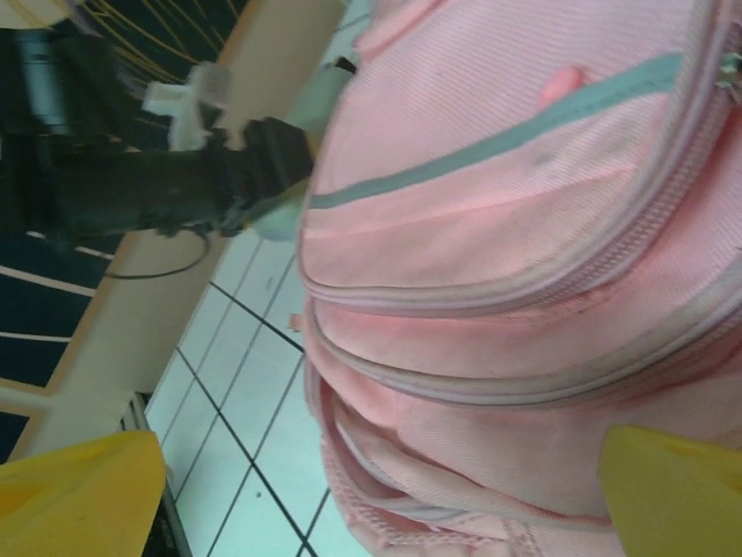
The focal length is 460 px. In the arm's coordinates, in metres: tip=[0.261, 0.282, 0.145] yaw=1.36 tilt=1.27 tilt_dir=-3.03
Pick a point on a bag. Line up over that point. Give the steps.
Bag: pixel (522, 234)
Spot straight below the gripper: (531, 498)
Error right in the image ~ 0.031 m
Error up in the image ~ 0.054 m
Image right, in the arm's axes = (cos(yaw), sin(yaw)) = (cos(1.36), sin(1.36)) = (0.209, 0.978)
Image up, in the arm's axes = (-sin(yaw), cos(yaw)) = (-0.978, 0.209)
Move = error right * image right + error up * image up = 0.031 * (0.209, 0.978) + 0.054 * (-0.978, 0.209) = (-0.046, 0.042) m
Goal = tip + move = (0.261, 0.282) + (-0.046, 0.042) = (0.215, 0.324) m
Length of the move = sqrt((-0.046)**2 + 0.042**2) = 0.062 m
Lined up to begin with (within 0.02 m)? 0.062 >= 0.02, so no
